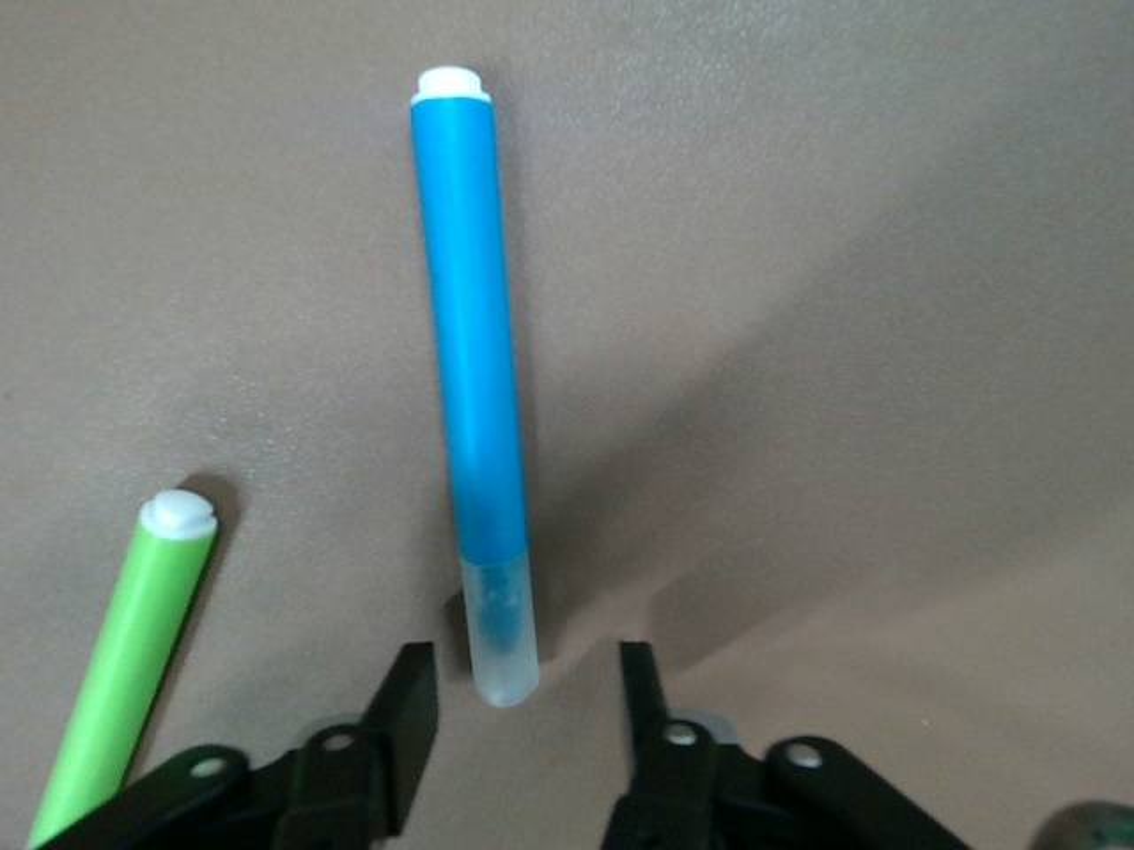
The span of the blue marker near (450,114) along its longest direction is 13 centimeters.
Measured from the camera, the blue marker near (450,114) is 12 centimeters away.
